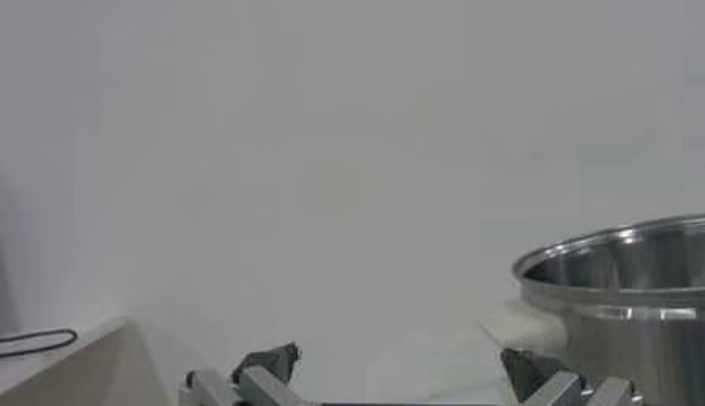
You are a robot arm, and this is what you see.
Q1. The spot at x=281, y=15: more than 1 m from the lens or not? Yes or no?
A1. No.

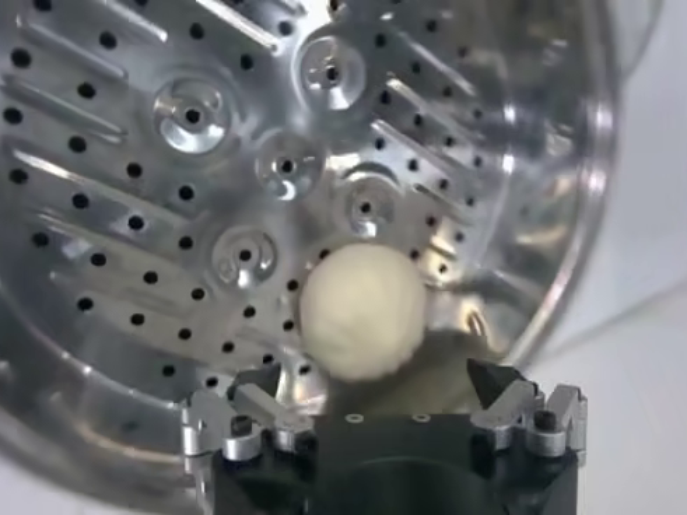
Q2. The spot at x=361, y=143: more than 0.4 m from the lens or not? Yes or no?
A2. No.

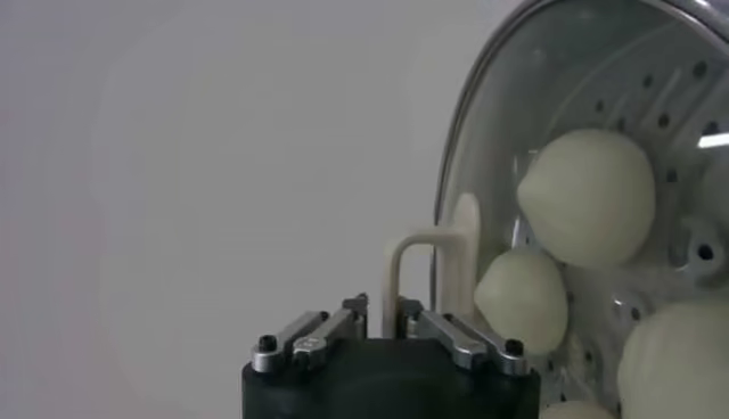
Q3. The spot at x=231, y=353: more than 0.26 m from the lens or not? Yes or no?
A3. Yes.

